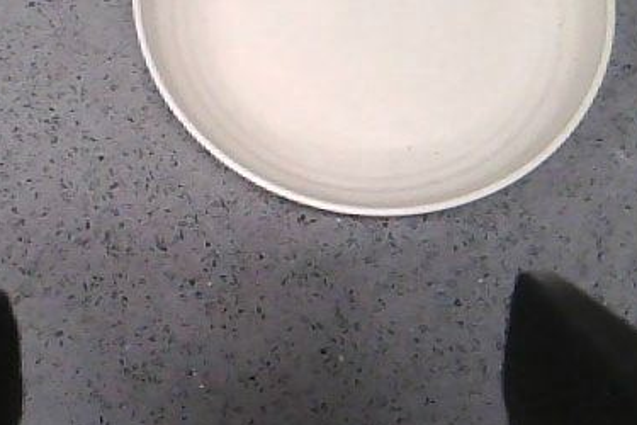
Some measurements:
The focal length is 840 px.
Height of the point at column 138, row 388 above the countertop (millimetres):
0
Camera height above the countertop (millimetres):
329
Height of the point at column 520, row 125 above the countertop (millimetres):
15
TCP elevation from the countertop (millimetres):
206
